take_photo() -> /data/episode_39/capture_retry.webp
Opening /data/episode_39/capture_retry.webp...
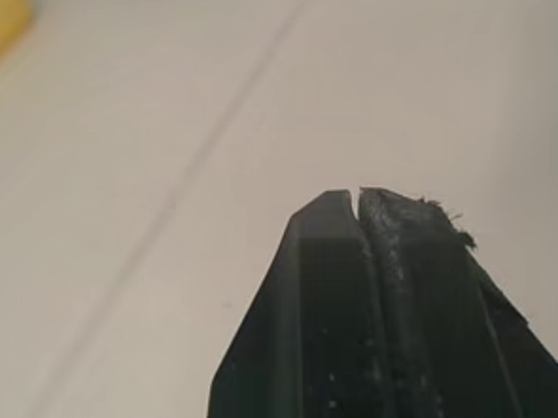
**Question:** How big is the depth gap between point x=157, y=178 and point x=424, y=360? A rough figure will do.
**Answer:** That's about 32 cm.

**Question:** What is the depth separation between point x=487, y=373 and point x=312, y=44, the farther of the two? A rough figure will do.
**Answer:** 35 cm behind.

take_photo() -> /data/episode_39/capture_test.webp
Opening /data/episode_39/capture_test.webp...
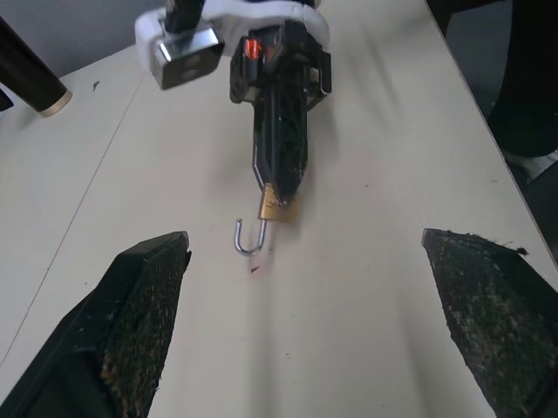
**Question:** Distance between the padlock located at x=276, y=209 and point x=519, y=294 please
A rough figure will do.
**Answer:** approx 16 cm

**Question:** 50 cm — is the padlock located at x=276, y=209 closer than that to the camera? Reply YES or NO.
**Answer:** YES

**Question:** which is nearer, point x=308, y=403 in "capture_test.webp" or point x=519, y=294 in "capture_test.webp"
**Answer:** The nearer one is point x=519, y=294 in "capture_test.webp".

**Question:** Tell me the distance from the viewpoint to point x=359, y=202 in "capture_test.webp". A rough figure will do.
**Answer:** That's 22 cm.

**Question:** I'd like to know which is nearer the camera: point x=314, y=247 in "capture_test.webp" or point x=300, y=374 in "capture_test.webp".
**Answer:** Point x=300, y=374 in "capture_test.webp" is nearer the lens.

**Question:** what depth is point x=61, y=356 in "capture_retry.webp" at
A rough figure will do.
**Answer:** Its depth is about 32 cm.

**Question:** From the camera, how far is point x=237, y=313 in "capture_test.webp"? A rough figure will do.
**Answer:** 22 cm, roughly.

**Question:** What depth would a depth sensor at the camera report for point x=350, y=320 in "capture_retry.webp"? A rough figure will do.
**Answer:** Maybe 7 cm.

